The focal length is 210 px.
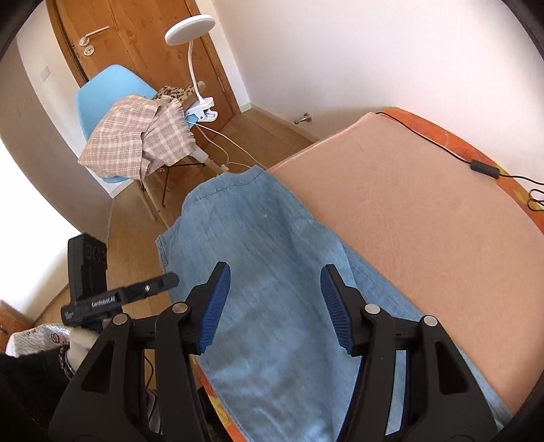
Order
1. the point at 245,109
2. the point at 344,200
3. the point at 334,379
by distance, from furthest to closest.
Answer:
the point at 245,109 → the point at 344,200 → the point at 334,379

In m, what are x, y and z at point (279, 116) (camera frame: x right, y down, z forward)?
(0.039, -0.595, 1.191)

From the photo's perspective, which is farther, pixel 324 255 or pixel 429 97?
pixel 429 97

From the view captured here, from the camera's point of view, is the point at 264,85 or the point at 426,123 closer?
the point at 426,123

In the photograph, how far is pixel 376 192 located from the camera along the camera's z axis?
0.957ft

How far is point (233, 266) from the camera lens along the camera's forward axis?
10.76 inches

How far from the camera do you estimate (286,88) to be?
2.988ft

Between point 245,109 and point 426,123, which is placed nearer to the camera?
point 426,123

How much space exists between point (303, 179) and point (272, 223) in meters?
0.10

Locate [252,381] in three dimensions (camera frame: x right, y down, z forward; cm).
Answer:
(-2.2, 18.5, 17.6)

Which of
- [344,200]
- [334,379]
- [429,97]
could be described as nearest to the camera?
[334,379]

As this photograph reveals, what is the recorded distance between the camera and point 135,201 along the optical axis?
115.2 centimetres

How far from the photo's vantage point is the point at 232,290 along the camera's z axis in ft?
0.83

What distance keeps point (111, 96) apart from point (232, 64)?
0.91 metres

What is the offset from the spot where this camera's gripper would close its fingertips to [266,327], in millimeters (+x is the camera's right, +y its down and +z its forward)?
(-8, 93, 83)

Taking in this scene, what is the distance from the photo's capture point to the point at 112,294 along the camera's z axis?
0.15 m

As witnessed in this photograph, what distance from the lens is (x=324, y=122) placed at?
2.722 ft

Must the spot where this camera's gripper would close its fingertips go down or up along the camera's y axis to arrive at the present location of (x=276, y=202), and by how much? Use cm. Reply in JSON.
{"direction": "up", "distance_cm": 5.4}

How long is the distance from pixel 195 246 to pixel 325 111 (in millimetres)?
741

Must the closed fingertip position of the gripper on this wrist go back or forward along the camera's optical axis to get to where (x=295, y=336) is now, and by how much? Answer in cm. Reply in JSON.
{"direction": "forward", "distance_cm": 7.0}

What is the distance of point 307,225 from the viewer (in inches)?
10.67

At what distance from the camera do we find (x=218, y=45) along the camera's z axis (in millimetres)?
1015

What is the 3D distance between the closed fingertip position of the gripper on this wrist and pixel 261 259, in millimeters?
142

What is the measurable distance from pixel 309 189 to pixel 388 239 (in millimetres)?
147

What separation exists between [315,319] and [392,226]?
158 millimetres

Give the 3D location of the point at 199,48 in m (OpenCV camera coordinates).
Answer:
(-0.463, -1.038, 0.946)

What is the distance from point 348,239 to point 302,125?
90.6 centimetres
